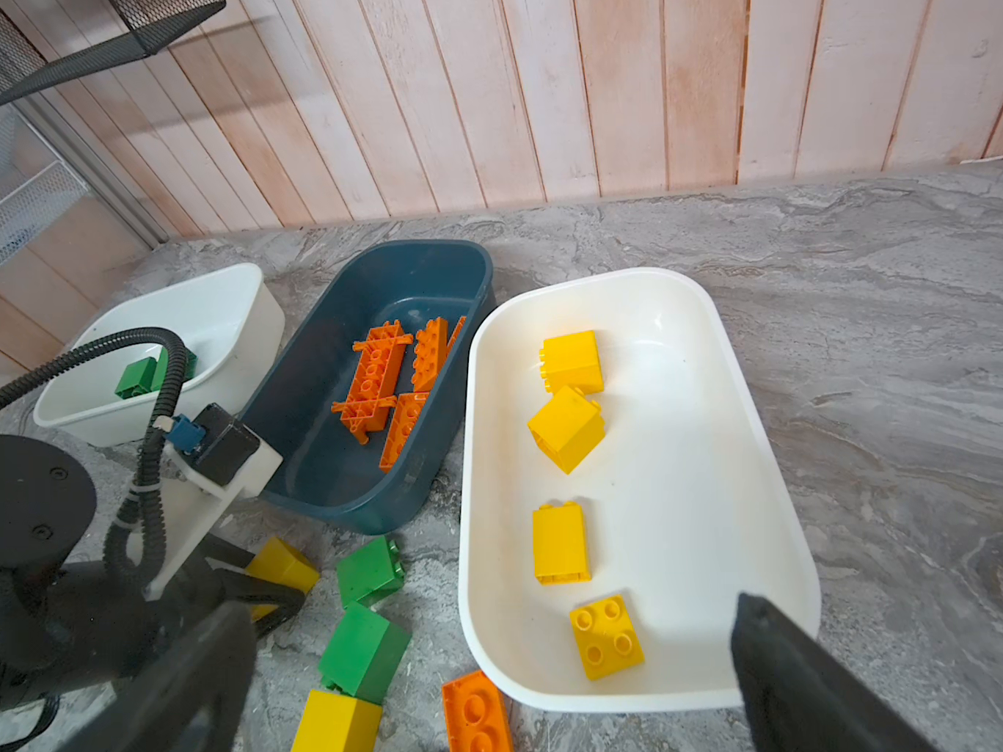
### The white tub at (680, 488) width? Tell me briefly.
Roughly 167 mm.

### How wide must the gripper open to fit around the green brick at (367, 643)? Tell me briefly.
Roughly 43 mm.

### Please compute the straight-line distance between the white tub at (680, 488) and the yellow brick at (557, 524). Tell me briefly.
Roughly 81 mm in a straight line.

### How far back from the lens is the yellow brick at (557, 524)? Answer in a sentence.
The yellow brick at (557, 524) sits about 307 mm away.

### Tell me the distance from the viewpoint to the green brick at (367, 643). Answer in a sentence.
It's 286 mm away.

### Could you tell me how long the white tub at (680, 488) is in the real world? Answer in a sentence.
I make the white tub at (680, 488) about 246 mm.

